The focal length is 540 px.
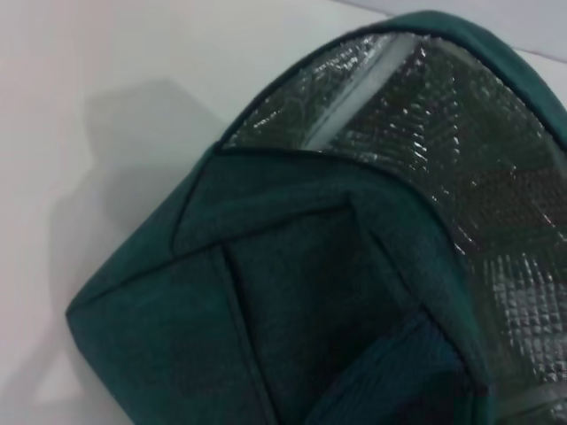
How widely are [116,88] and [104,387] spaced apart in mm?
164

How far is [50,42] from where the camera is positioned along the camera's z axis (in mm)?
299

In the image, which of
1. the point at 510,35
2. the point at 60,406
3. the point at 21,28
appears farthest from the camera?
the point at 510,35

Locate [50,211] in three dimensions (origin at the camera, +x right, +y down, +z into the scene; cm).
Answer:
(-11.2, -0.2, 26.7)

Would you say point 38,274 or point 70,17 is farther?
point 70,17

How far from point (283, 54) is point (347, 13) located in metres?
0.096

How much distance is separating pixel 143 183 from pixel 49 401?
12.0 centimetres

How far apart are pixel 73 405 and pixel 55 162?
0.390 feet

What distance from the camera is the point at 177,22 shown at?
0.354 meters

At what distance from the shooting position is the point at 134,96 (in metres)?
0.317

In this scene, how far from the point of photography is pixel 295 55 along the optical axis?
0.408m

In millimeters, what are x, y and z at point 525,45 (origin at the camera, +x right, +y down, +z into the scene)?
(276, -189, 606)

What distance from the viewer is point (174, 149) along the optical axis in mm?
320

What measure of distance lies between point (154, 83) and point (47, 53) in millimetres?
60

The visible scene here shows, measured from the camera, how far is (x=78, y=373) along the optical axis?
0.250m

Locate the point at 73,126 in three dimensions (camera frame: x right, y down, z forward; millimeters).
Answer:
(-109, -48, 289)

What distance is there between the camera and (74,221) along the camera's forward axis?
272 mm

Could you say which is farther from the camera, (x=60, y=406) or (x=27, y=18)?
(x=27, y=18)

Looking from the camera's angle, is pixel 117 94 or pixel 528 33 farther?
pixel 528 33

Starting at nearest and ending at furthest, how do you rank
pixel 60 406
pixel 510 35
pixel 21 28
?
1. pixel 60 406
2. pixel 21 28
3. pixel 510 35

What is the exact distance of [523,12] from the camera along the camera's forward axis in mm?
539

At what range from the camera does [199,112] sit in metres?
0.339
